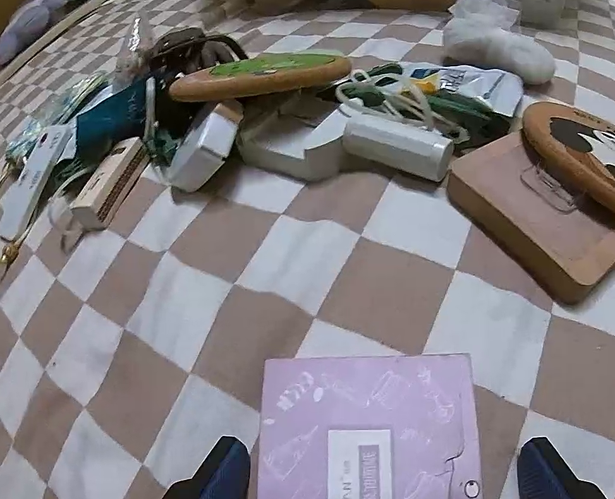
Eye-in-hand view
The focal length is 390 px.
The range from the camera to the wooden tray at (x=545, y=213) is 0.127 m.
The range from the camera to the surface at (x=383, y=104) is 0.177 m.
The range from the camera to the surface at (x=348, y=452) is 0.104 m.
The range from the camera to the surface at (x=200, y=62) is 0.239 m.
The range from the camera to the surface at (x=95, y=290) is 0.170 m.
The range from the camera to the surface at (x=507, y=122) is 0.163 m.
